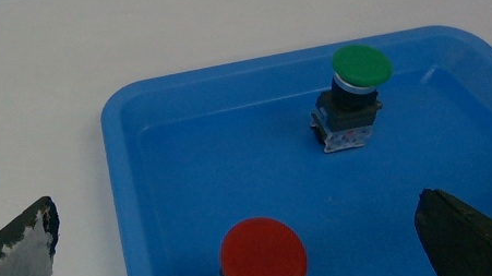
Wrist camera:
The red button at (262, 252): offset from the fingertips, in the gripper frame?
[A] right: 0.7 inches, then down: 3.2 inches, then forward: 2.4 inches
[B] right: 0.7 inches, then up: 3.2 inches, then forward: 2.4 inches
A
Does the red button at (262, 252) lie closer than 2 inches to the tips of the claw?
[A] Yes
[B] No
B
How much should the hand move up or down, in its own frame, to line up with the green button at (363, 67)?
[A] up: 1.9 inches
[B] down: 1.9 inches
B
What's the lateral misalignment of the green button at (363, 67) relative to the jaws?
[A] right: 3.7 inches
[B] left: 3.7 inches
A
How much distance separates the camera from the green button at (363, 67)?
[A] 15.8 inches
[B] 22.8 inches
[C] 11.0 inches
C
